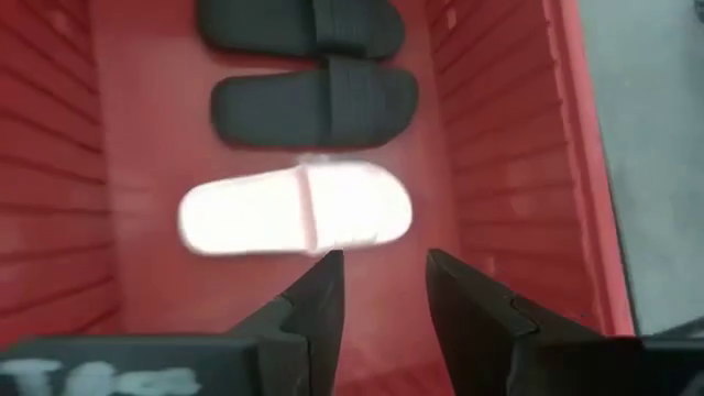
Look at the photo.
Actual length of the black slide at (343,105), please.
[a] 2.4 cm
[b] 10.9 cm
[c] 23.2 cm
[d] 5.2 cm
c

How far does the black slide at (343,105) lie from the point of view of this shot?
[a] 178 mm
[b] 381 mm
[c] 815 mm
b

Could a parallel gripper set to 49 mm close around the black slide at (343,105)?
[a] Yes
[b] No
b

